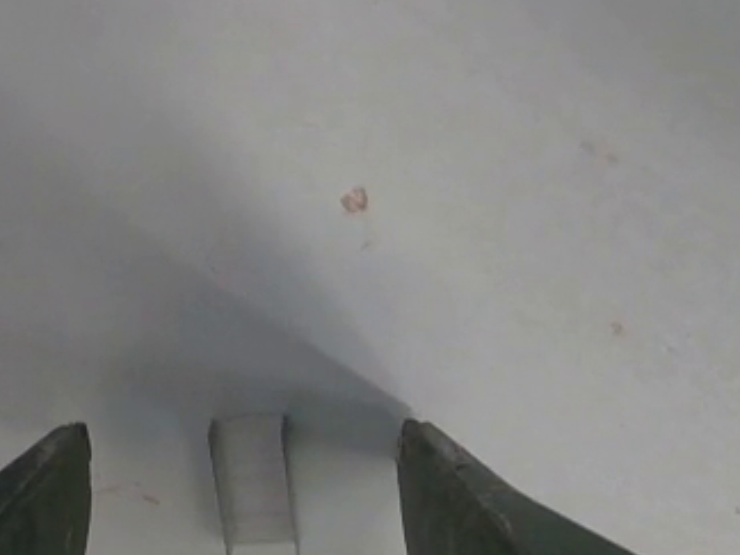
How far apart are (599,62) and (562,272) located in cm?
3.2

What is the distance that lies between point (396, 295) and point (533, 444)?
36 mm

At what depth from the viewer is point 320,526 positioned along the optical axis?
0.528 ft

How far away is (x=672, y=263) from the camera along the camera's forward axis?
14.8 cm

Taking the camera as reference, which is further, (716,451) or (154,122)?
(716,451)

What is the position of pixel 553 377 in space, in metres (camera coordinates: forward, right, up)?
(0.153, 0.030, -0.017)

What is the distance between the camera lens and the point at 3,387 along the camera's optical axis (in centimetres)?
15.1

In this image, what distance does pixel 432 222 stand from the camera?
14.4 centimetres

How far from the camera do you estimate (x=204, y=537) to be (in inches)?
6.34

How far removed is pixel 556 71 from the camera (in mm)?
138

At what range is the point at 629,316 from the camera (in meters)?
0.150

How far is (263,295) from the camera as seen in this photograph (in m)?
0.147

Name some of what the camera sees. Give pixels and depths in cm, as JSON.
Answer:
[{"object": "staples", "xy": [254, 480], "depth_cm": 15.8}]

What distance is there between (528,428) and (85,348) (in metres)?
0.077

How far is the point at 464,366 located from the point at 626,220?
34 millimetres

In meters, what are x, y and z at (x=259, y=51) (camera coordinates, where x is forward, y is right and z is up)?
(0.135, -0.017, 0.034)
